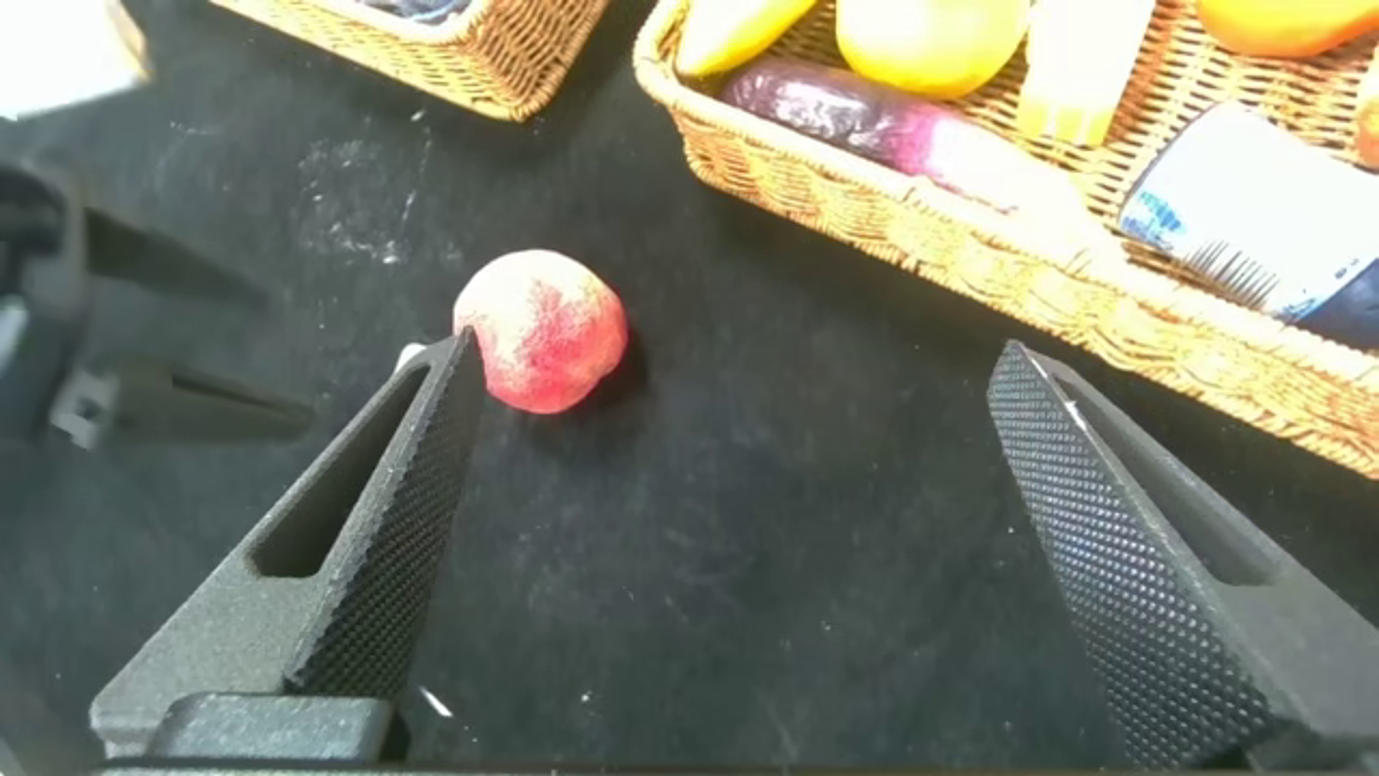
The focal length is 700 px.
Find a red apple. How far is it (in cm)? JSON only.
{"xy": [539, 309], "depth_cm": 27.4}
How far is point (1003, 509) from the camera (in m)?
0.257
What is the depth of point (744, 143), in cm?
27.5
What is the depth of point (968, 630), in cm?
25.1
